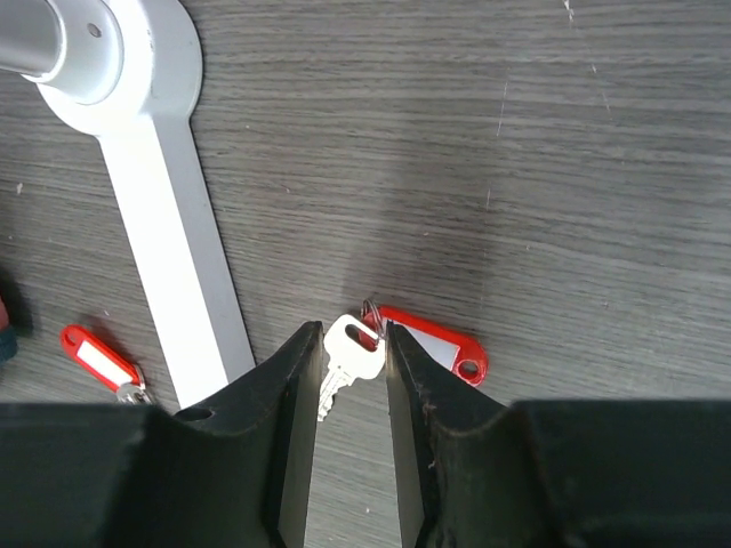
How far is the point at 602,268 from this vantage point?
139 mm

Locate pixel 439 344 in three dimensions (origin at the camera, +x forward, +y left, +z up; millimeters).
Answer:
(160, -28, -23)

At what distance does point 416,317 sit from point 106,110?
132 millimetres

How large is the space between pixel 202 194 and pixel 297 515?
128 millimetres

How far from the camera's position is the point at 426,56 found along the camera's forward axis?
0.143m

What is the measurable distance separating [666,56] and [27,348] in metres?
0.307

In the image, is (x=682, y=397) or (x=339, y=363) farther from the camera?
(x=339, y=363)

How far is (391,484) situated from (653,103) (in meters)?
0.162

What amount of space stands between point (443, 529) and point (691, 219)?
0.119 metres

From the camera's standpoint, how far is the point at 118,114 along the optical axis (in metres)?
0.157

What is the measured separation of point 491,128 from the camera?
0.141 meters

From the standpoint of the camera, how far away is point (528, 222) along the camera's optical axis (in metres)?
0.144

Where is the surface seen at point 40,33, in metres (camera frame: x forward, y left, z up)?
(0.131, 0.094, 0.072)

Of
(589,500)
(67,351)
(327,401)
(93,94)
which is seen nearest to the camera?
(589,500)

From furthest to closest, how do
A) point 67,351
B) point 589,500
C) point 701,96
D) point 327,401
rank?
point 67,351 → point 327,401 → point 701,96 → point 589,500

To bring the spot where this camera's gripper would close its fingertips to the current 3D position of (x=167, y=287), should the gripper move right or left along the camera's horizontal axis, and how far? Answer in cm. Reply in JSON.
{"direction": "left", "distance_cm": 7.2}

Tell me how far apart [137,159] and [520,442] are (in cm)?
17.0

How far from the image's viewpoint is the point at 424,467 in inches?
2.46

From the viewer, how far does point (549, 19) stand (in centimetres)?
13.0

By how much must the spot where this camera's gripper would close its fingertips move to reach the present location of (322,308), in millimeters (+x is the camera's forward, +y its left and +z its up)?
(26, 12, 6)

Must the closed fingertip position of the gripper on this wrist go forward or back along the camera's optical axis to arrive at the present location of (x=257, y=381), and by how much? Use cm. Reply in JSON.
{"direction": "back", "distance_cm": 5.6}

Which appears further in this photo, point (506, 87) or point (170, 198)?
point (170, 198)

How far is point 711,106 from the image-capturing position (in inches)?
4.78

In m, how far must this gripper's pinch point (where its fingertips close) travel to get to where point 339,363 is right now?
0.030

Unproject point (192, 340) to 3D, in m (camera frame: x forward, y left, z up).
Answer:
(0.175, 0.065, -0.024)

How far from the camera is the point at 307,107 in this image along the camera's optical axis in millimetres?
160
